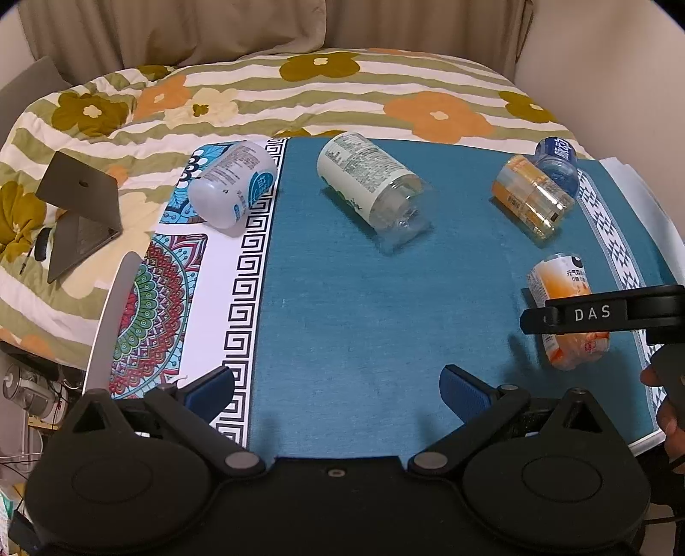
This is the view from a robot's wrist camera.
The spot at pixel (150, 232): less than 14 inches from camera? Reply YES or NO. NO
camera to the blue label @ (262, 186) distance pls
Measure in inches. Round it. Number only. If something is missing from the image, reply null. 12
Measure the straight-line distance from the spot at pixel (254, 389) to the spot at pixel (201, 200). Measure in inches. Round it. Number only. 7
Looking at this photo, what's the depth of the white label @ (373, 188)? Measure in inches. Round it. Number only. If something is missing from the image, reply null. 10
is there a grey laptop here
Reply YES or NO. YES
